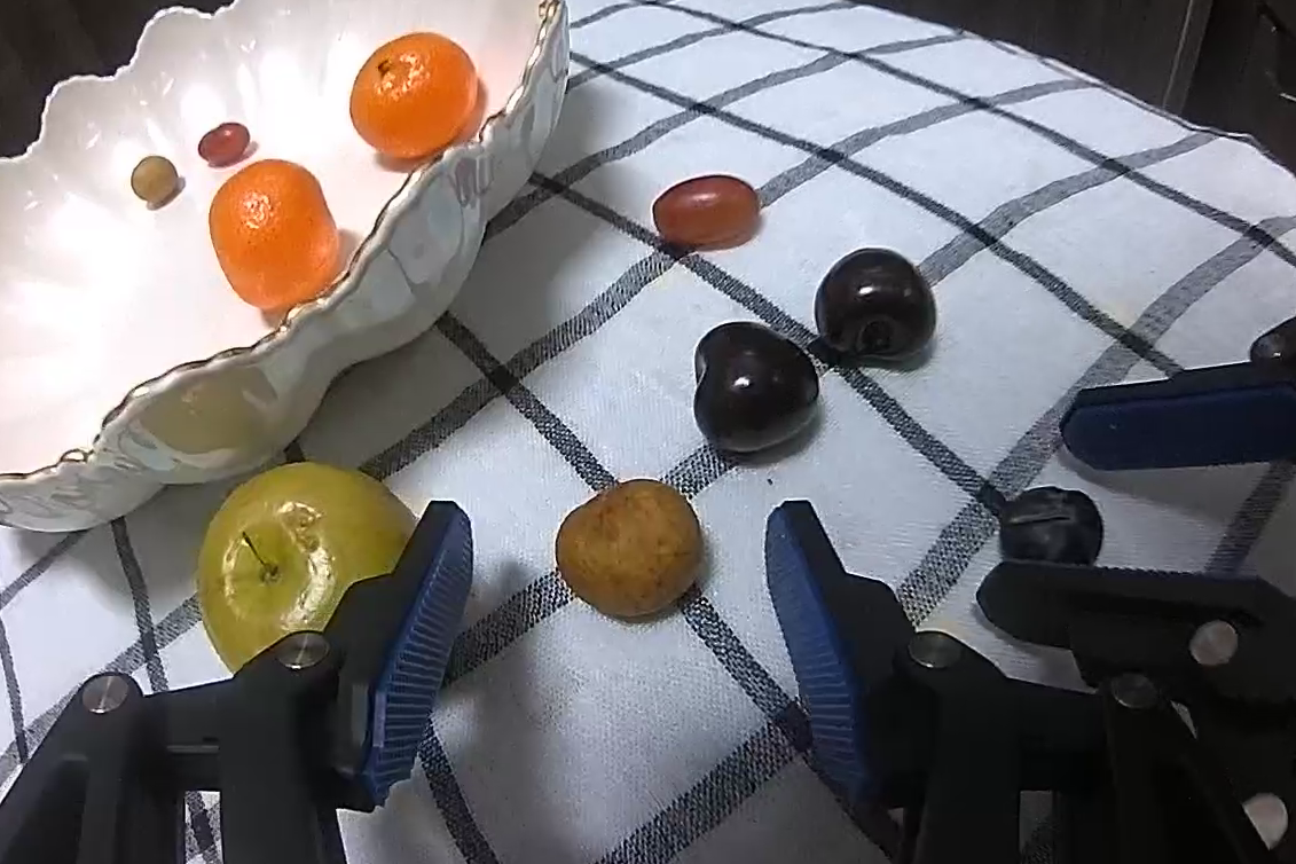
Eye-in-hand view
Would pulling the yellow-green apple to the right bring it closer to the centre of the photo?
(A) no
(B) yes
(B) yes
Scanning the image like a line of Arabic text, which would you come to first, the brown round fruit near <629, 551> or the small dark fruit near <1049, 525>?
(A) the brown round fruit
(B) the small dark fruit
(B) the small dark fruit
Trimming a strip off just one side edge, which side, right or left, would you crop to cut out the yellow-green apple but keep the red oval fruit near <705, 212>?
(A) left
(B) right
(A) left
After rotating the picture a whole turn, is the small dark fruit near <1049, 525> on the left or right of the brown round fruit near <629, 551>?
(A) right
(B) left
(A) right
